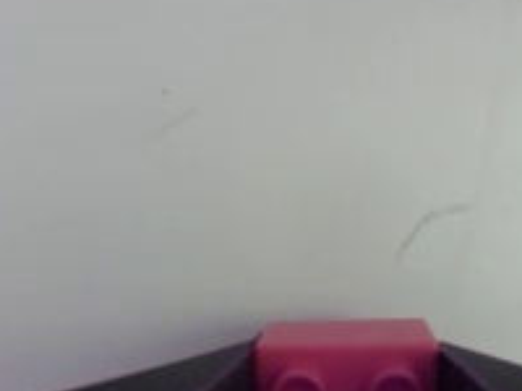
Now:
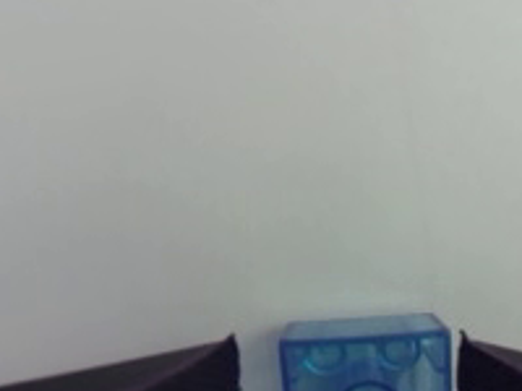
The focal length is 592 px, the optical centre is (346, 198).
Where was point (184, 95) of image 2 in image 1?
out of view
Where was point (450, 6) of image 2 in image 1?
out of view
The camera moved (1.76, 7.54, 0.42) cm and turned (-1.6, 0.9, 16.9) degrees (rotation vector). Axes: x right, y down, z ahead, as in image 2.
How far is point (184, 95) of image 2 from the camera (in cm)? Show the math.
Same point in image 1: out of view, so can't triangulate
Depth by eye ≈ 12.7 cm
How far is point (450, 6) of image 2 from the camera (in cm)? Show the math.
Same point in image 1: out of view, so can't triangulate
Depth by eye ≈ 12.8 cm
